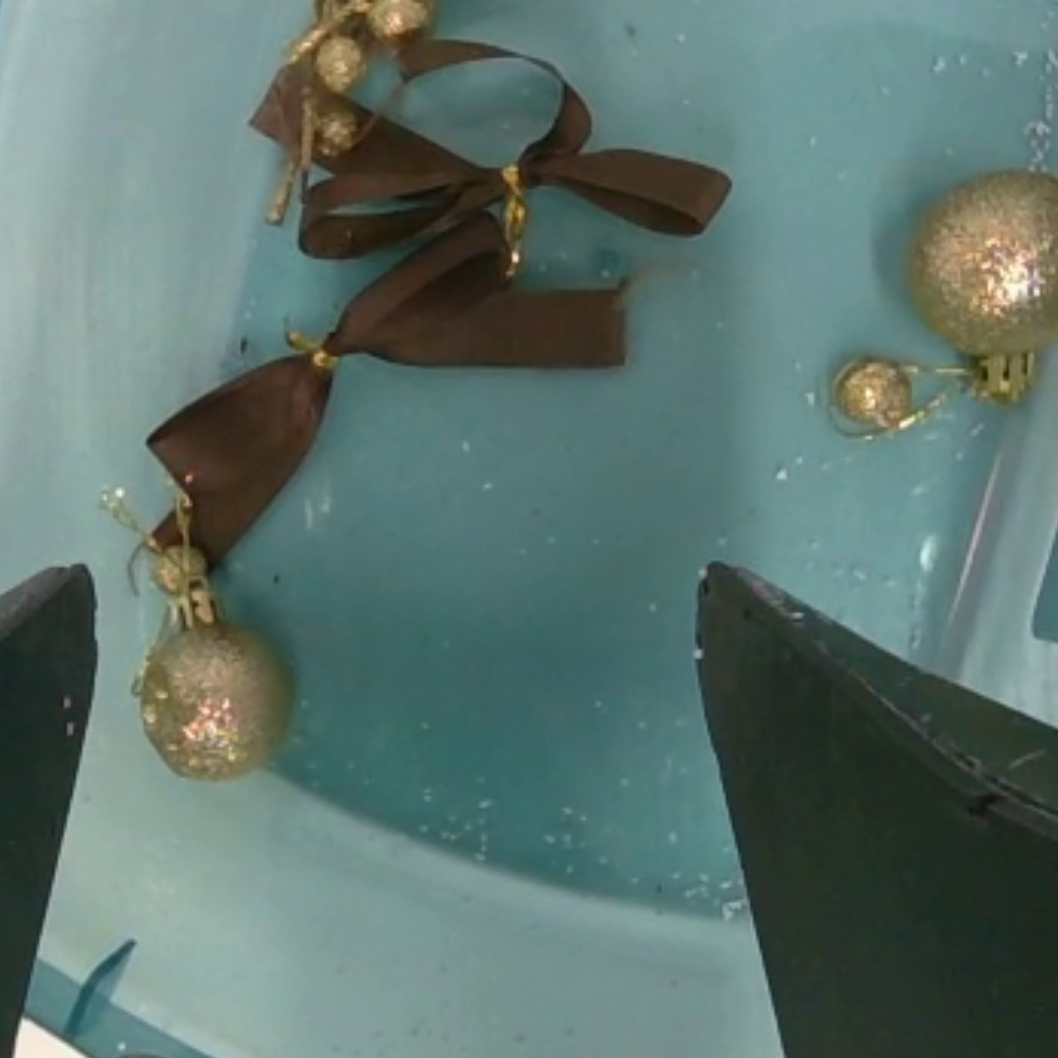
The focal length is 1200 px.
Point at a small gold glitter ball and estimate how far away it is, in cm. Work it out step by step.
Location: (1013, 248)
Opposite edges: (1009, 172), (1009, 352)
Size in the image = 352 - 172 = 180 px
Real size ≈ 3.8 cm
Distance = focal length * real size / size in the image = 1200 * 3.8 / 180 = 25.3 cm
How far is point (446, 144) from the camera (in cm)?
31.0
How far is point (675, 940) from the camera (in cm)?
28.1
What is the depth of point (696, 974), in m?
0.279
